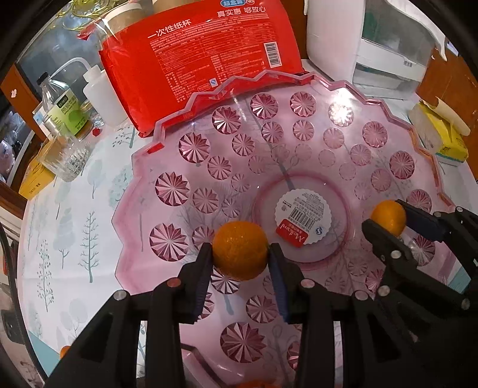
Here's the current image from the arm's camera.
> If you slide a sheet of paper down over the printed photo from its top edge, which of the orange near (239, 243) or the red package gets hidden first?
the red package
> Cropping away the lower part of the picture bit by bit, which of the red package or the orange near (239, 243) is the last to remain?
the red package
